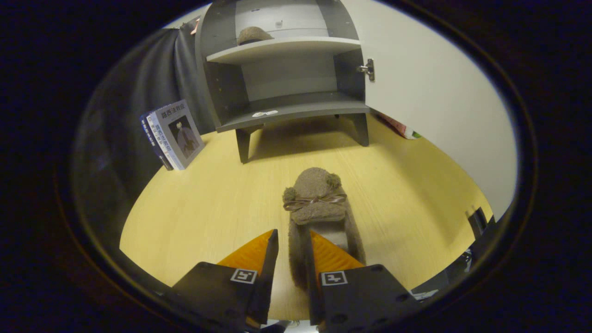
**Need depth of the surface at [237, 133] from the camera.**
I'd say 353 mm.

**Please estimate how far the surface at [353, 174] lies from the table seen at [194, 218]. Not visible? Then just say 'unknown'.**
Estimated: 362 mm.

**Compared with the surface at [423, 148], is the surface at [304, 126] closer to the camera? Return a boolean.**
false

